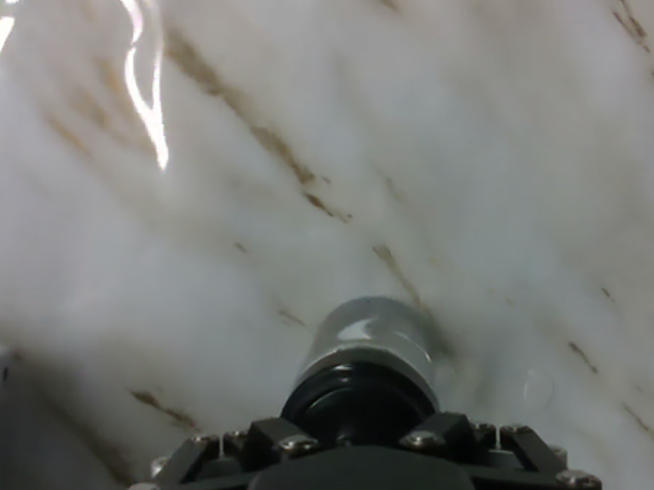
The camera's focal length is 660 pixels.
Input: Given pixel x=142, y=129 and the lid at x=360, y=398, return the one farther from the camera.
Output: It would be pixel x=142, y=129.
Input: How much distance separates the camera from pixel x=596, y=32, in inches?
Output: Roughly 12.6 in.
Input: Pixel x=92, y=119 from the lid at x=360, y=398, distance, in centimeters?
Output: 21.0 cm or so.
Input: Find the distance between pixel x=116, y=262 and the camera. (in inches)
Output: Depth: 14.3 in.
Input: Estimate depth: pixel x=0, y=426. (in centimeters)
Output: 35.3 cm or so.
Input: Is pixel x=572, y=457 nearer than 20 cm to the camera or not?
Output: no
